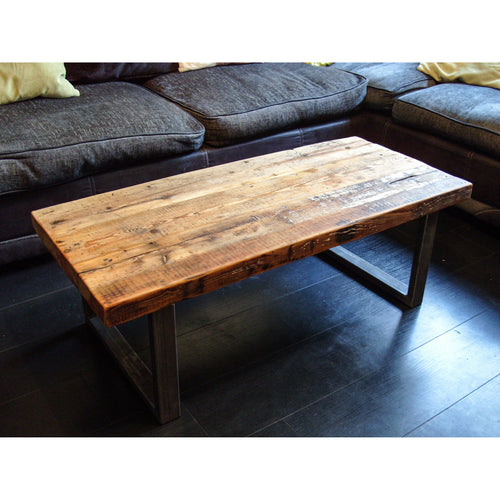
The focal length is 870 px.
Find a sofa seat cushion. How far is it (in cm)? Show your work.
Pixel: (261, 97)
Opposite edges: (149, 87), (365, 93)
Size in the image = √((365 − 149)² + (93 − 87)²) = 216 px
True size ≈ 75.7 cm
Depth = focal length × true size ÷ size in the image = 870 × 75.7 ÷ 216 = 304.9 cm
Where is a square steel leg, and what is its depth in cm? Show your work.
Pixel: (161, 361)
Opposite edges: (84, 300), (179, 415)
Size in the image = √((179 − 84)² + (415 − 300)²) = 149 px
True size ≈ 37.3 cm
Depth = focal length × true size ÷ size in the image = 870 × 37.3 ÷ 149 = 217.8 cm
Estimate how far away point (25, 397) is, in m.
2.255
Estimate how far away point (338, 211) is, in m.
2.267
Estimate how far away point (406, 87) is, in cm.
320.8
